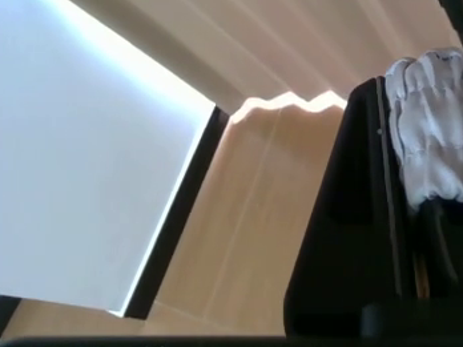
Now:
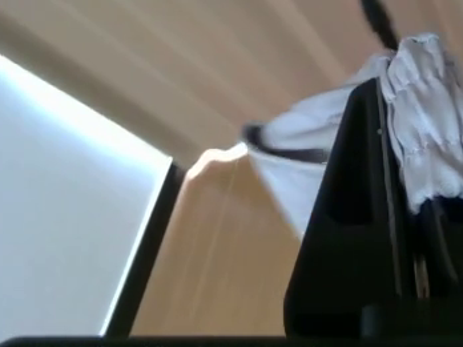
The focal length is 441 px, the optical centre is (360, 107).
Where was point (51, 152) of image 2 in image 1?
[100, 87]
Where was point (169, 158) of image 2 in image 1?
[212, 103]
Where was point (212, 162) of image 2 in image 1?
[255, 110]
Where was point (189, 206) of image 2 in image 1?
[231, 151]
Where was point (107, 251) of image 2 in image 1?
[150, 187]
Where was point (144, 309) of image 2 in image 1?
[182, 244]
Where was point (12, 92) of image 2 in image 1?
[64, 25]
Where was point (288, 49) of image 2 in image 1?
[339, 4]
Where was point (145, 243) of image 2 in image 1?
[186, 183]
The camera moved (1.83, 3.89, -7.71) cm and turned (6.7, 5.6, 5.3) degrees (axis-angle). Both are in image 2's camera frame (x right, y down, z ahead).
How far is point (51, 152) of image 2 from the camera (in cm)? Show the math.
Same point in image 1: (100, 87)
Lens distortion: small
With the camera's turn undone = (100, 87) rotated by (-6.7, -5.6, -5.3) degrees = (38, 167)
Disparity in y = 167 - 152 = 15 px
Pixels from centre = 167 - 107 = 60 px
Depth = (focal length * move down - pixels from centre * move ahead) / disparity = (441 * 3.89 - 60 * (-7.71)) / 15 = (1715.49 - (-462.6)) / 15 = 2178.09 / 15 = 145.2 cm
